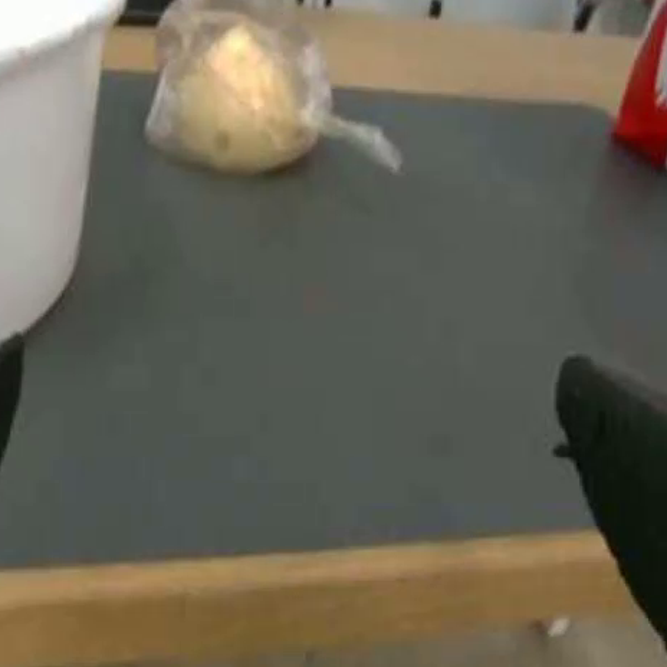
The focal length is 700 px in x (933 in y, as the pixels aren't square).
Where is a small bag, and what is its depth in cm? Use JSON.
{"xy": [242, 105], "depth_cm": 39.3}
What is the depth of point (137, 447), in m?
0.243
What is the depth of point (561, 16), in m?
3.257
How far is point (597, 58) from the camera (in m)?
0.766
